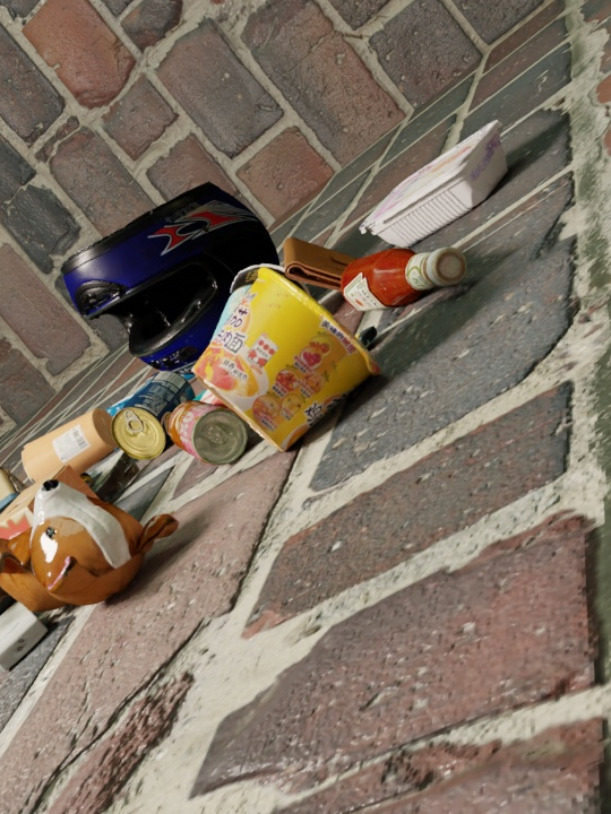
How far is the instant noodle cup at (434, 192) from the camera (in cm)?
124.5
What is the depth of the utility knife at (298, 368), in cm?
102.4
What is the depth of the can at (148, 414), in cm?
134.2
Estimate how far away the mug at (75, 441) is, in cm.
138.5
